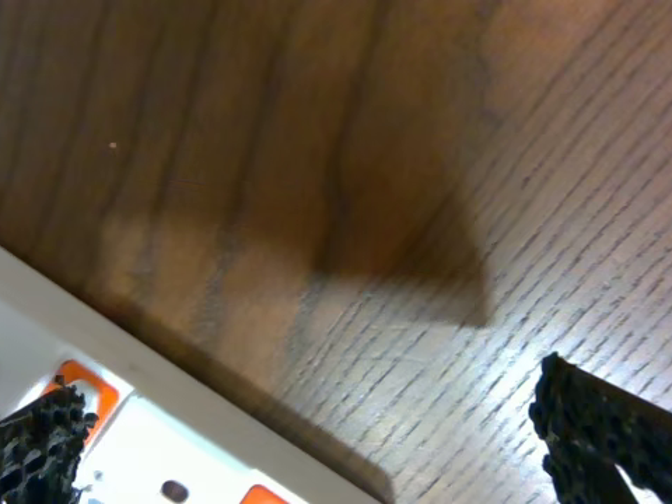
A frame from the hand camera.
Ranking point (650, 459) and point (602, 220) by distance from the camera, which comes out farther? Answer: point (602, 220)
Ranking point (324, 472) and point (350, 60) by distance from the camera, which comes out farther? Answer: point (324, 472)
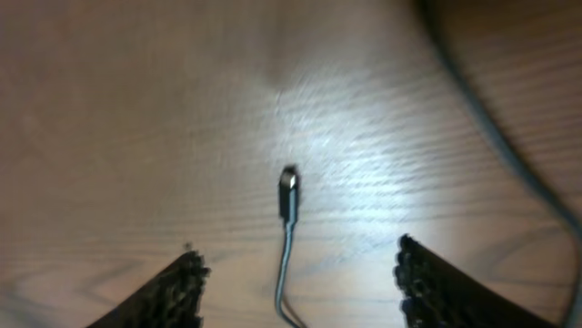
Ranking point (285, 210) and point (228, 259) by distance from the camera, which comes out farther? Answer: point (228, 259)
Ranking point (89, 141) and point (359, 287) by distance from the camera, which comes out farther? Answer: point (359, 287)
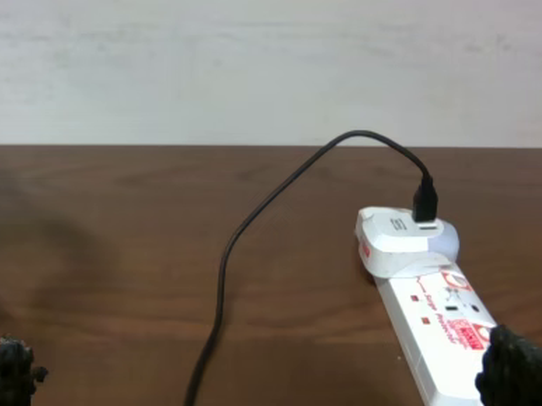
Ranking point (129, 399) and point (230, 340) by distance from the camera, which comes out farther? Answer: point (230, 340)
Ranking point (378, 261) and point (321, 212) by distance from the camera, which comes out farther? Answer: point (321, 212)
